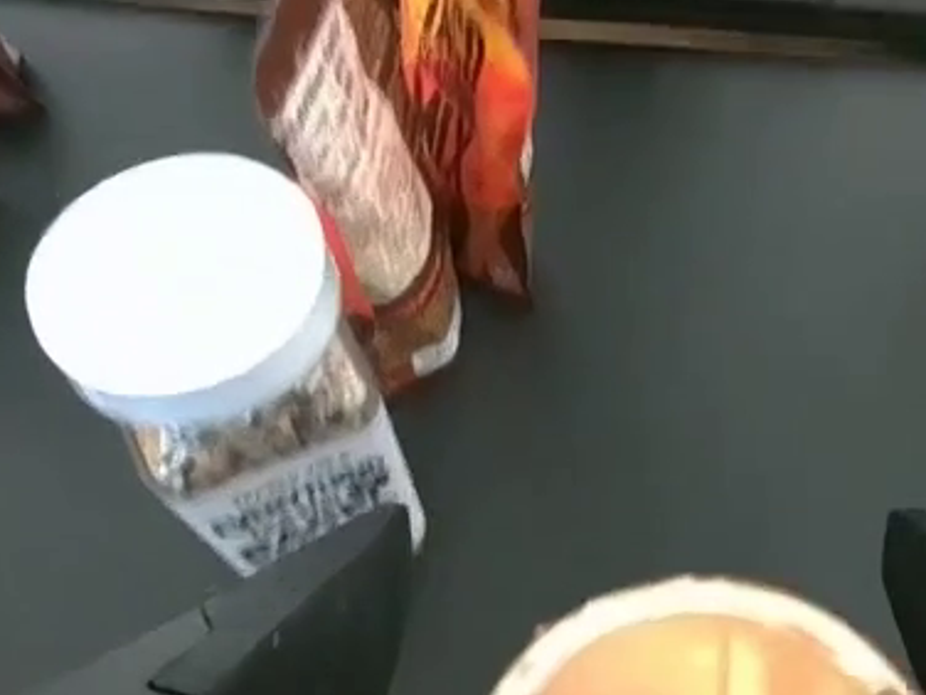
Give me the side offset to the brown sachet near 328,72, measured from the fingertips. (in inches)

left by 2.3

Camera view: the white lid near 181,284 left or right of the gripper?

left

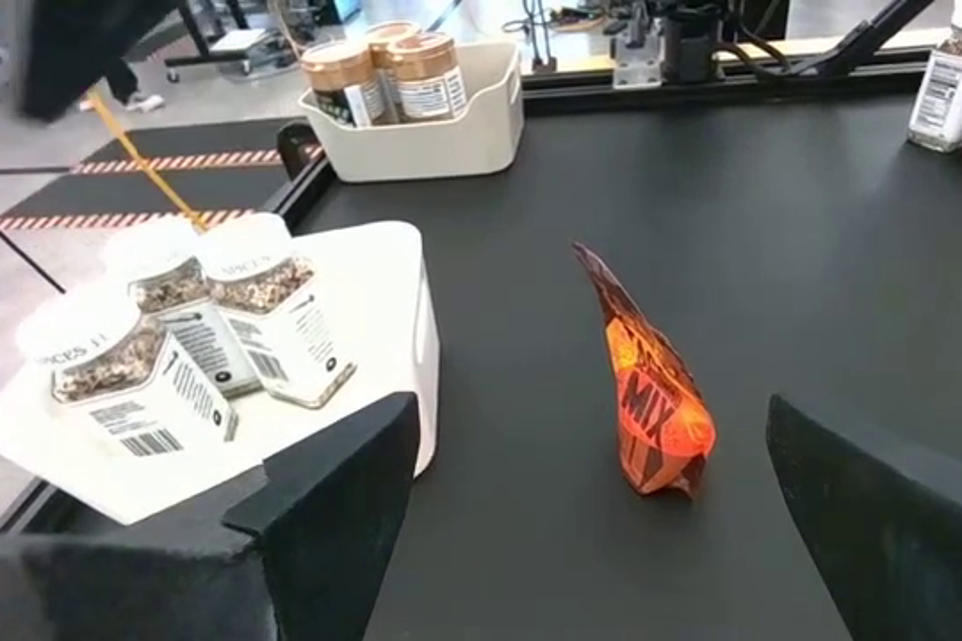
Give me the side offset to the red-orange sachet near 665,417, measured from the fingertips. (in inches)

right by 1.7

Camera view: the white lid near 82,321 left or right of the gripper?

left

